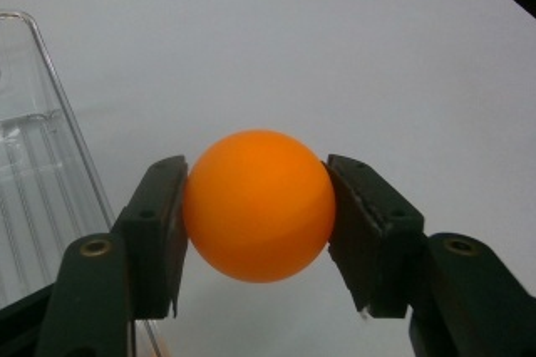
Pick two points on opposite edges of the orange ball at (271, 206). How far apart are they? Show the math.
Real size ≈ 3.5 cm
Edge pixels: (183, 206), (334, 206)
Apparent size = 334 − 183 = 151 px
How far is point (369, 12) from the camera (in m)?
0.372
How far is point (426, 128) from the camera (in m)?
0.304
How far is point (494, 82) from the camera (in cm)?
36.6
